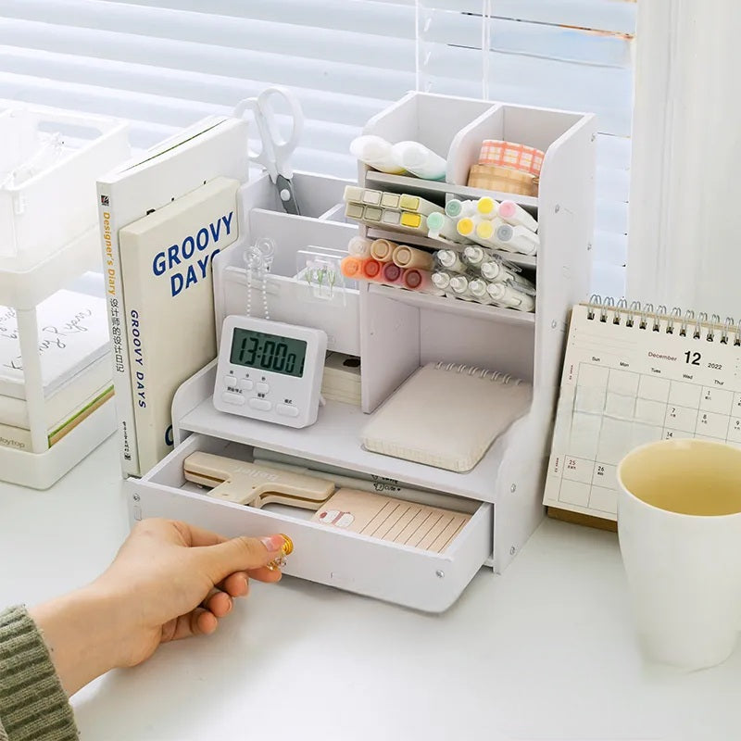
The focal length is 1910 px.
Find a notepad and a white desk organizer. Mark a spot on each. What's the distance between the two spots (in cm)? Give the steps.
Notepad: pixel (447, 415), depth ~ 135.8 cm
White desk organizer: pixel (401, 353), depth ~ 141.5 cm
Offset across the image ~ 5.5 cm
Depth offset = 141.5 - 135.8 = 5.7 cm
Total distance = sqrt(offset across the image**2 + depth offset**2) = sqrt(5.5**2 + 5.7**2) = 7.9 cm
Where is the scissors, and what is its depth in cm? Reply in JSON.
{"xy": [275, 140], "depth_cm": 145.4}
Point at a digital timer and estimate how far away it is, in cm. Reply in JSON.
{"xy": [270, 370], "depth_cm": 138.5}
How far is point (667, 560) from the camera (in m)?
1.18
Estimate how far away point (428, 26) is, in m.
1.48
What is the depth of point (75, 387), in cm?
145.3
